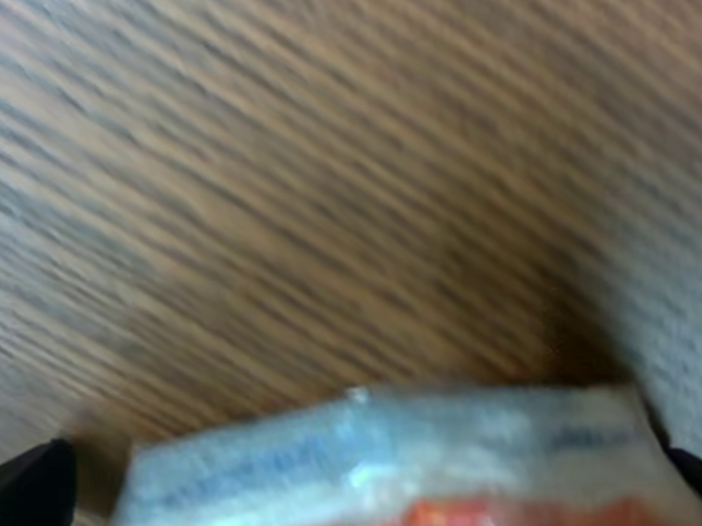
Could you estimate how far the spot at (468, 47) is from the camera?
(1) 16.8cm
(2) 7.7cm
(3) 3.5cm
(2)
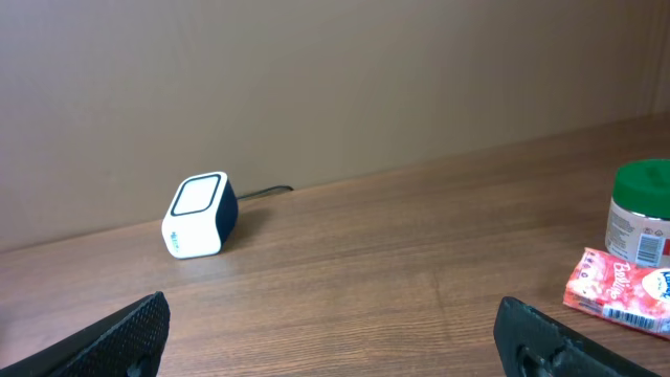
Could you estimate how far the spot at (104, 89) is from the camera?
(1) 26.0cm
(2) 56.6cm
(2)
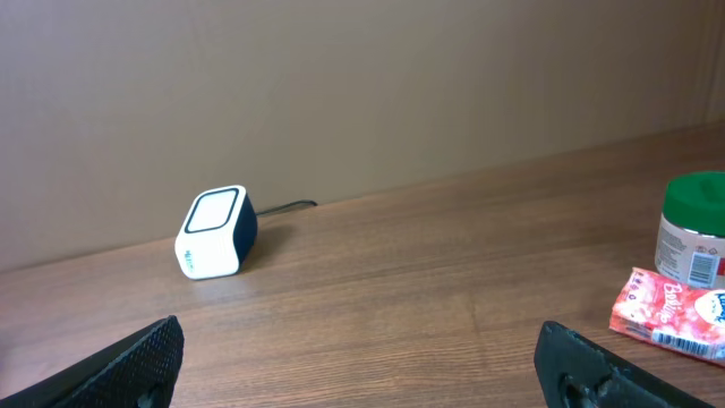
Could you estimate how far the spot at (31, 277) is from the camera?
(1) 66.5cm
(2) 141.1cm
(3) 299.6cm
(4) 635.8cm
(1)
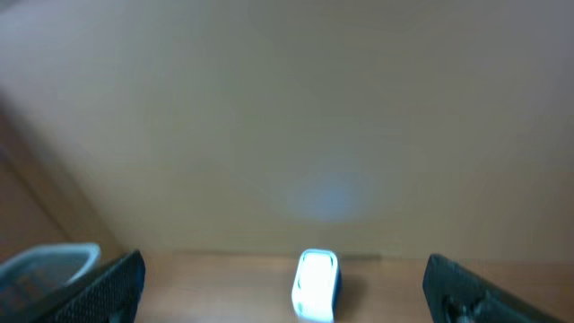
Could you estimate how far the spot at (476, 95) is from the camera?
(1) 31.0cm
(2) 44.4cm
(2)
